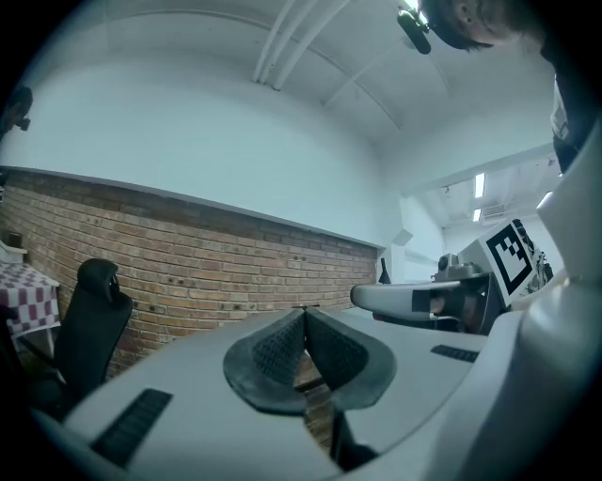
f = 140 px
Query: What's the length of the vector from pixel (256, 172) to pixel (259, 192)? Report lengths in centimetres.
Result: About 13.9 centimetres.
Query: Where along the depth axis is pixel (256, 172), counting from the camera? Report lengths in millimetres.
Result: About 829 millimetres.
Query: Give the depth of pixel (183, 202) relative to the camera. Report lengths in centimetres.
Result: About 69.5 centimetres.
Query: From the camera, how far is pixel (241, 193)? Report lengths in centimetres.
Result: About 76.6 centimetres.
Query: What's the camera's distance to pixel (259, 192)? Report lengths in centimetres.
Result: About 82.5 centimetres.
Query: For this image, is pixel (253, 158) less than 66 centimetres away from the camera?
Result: No.
